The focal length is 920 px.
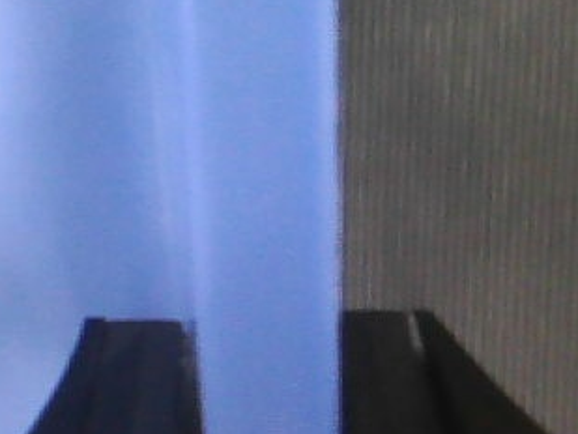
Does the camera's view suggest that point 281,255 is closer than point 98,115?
Yes

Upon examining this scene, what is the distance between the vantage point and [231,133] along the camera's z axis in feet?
0.266

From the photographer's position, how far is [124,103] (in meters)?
0.145

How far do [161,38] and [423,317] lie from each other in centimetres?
6.2

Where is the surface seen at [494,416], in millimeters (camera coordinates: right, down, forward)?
(19, 19, 91)

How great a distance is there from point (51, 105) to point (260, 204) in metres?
0.072

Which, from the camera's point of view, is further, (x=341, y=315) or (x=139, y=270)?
(x=139, y=270)

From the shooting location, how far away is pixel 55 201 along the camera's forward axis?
150 mm

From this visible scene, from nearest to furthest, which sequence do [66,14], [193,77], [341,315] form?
[193,77] < [341,315] < [66,14]

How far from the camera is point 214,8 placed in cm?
7.7

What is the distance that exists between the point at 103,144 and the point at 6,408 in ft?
0.169

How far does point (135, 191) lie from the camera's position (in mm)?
151

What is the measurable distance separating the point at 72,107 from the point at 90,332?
0.049 meters

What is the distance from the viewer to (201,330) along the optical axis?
89 millimetres

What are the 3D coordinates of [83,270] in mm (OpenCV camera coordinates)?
(-34, 9, 155)

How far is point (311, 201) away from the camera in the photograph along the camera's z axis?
0.274 feet

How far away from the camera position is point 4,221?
0.496ft

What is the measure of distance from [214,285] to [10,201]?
7.4cm

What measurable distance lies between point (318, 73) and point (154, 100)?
0.238 feet

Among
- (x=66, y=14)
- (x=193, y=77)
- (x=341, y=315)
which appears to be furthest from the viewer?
(x=66, y=14)

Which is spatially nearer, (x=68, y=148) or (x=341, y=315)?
(x=341, y=315)

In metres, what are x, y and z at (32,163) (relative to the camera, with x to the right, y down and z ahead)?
(-0.041, -0.009, 0.147)

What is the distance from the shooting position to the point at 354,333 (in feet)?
0.342
